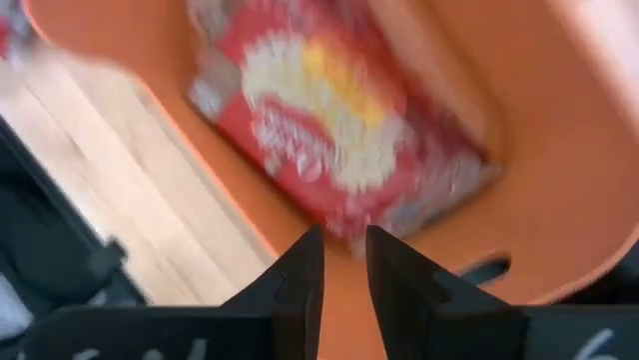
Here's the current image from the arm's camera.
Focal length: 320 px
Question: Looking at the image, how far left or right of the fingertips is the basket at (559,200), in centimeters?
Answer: right: 11.6 centimeters

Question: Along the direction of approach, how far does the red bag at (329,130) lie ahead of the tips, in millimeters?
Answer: approx. 121 millimeters

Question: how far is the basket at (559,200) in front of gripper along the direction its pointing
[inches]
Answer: approx. 2.3 inches

